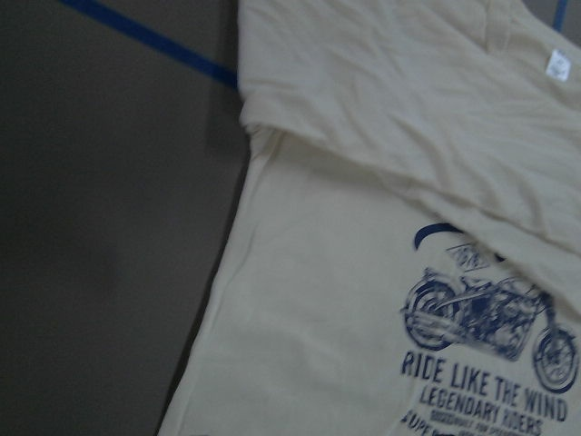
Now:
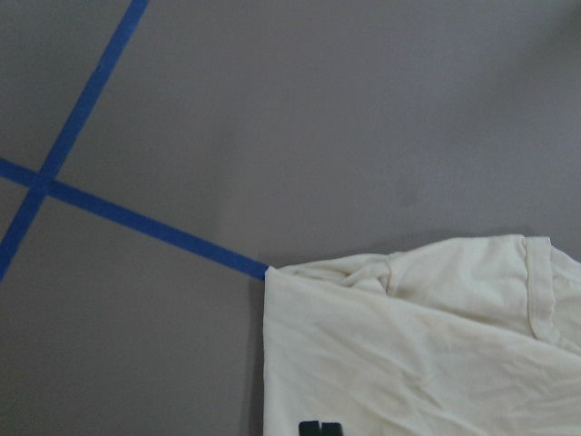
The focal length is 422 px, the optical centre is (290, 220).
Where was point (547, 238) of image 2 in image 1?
out of view
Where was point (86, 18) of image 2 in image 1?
out of view
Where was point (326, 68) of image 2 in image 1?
out of view
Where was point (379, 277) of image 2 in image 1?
out of view
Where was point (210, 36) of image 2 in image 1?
out of view
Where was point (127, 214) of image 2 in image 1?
out of view
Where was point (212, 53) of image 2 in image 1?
out of view
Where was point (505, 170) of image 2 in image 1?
out of view
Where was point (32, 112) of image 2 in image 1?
out of view
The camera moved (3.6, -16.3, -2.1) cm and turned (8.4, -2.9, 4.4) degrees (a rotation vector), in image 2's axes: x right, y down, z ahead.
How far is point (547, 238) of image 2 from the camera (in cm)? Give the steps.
Match in image 1: out of view, so can't triangulate
Estimated depth ≈ 32.3 cm
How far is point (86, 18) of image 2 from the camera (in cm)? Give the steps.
Match in image 1: out of view, so can't triangulate
Estimated depth ≈ 27.3 cm
